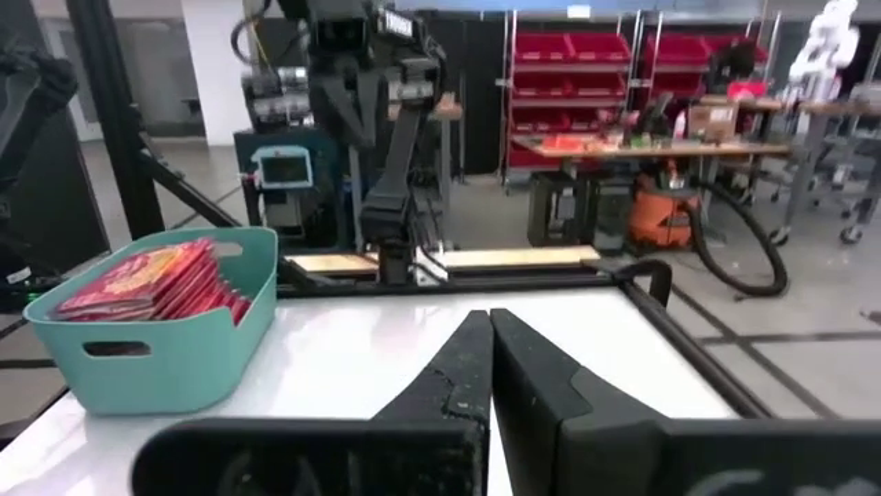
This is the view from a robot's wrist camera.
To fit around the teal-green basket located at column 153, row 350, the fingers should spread 26.5 centimeters.
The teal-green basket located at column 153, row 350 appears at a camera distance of 40.9 centimeters.
